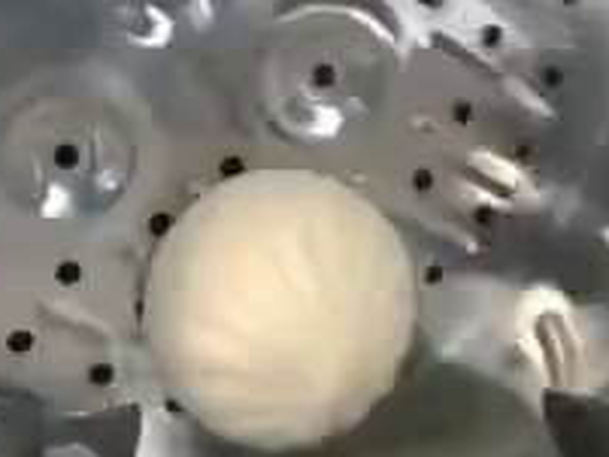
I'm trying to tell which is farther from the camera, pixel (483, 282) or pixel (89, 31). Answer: pixel (483, 282)
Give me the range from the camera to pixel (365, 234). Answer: approx. 10.1 inches
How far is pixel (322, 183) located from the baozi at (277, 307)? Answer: approx. 1.4 inches
